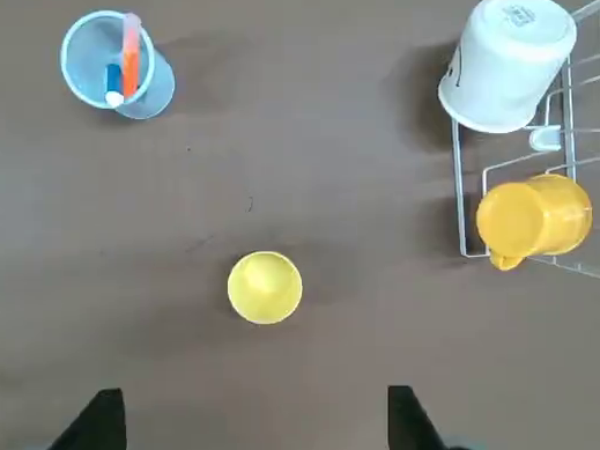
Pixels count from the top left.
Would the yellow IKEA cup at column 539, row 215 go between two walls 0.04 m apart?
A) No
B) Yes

A

